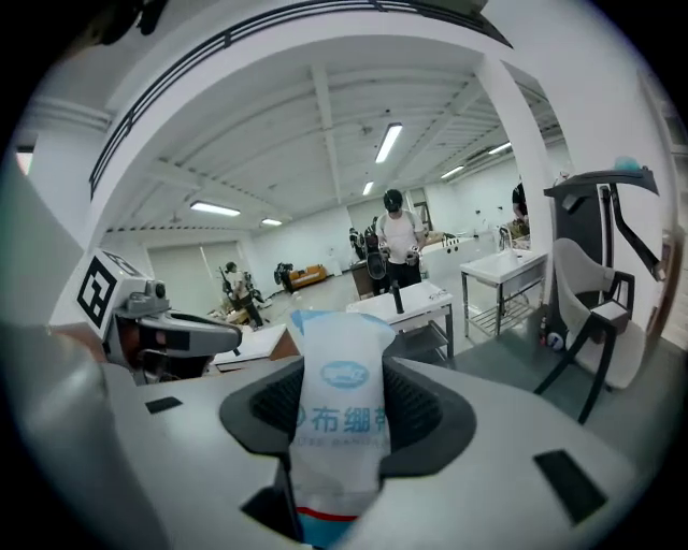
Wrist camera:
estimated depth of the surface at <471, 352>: 101 cm.
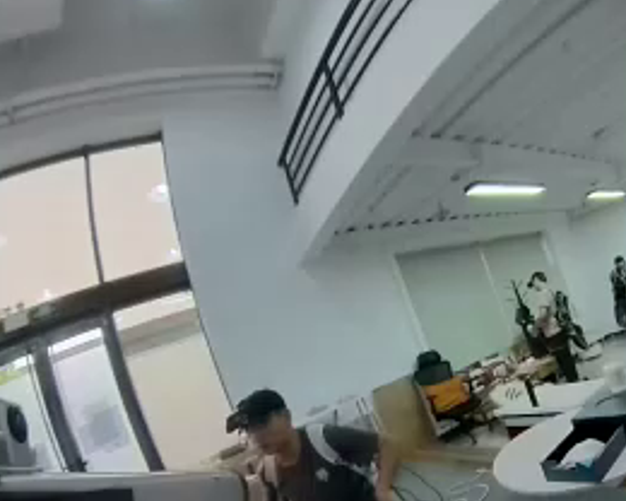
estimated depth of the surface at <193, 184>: 475 cm.
